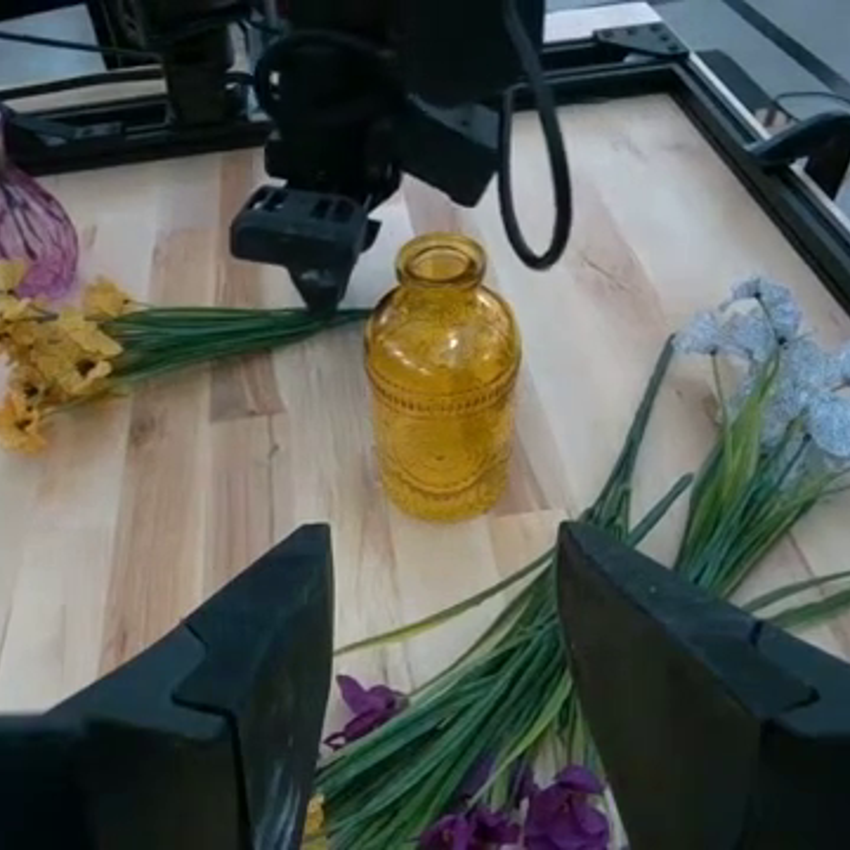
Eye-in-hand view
Prompt: how far forward must the claw go to be level with the yellow spray at 119,343
[cm]
Response: Estimated 32.5 cm.

Prompt: Is the yellow spray at 119,343 to the gripper's left or to its right?
Response: I'd say left.

